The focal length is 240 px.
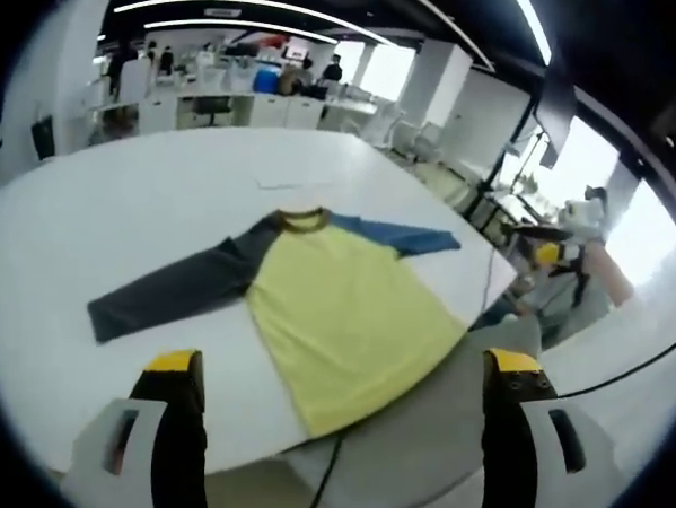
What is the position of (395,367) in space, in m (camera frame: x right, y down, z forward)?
(0.093, 0.185, 0.352)

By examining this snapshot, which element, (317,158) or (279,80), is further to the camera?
(279,80)

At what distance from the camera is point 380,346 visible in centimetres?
37.5

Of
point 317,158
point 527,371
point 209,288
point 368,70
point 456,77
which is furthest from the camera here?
point 368,70

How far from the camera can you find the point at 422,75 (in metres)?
3.398

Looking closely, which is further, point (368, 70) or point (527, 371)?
point (368, 70)

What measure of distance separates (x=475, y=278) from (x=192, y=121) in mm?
3459

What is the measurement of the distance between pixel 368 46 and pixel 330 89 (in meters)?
4.094

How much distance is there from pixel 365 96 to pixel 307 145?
4165 mm

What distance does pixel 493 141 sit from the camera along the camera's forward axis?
3.723 m

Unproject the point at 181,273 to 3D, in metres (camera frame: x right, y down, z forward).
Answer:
(-0.275, 0.035, 0.354)

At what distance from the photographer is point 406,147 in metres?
3.561

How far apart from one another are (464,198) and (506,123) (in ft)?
9.757

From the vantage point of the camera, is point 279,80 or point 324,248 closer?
point 324,248

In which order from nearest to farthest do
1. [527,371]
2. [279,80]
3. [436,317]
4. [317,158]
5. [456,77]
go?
[527,371] → [436,317] → [317,158] → [279,80] → [456,77]

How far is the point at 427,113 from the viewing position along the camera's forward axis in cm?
364.4

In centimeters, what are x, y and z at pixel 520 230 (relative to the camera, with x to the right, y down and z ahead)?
(39.5, -4.9, 40.6)

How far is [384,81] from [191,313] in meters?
6.915

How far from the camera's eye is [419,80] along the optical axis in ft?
11.534

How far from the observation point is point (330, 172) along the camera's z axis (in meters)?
0.823

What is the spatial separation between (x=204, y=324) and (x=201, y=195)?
36.1 cm

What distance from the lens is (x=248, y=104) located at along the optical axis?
2047 mm

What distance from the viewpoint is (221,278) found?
0.376 metres
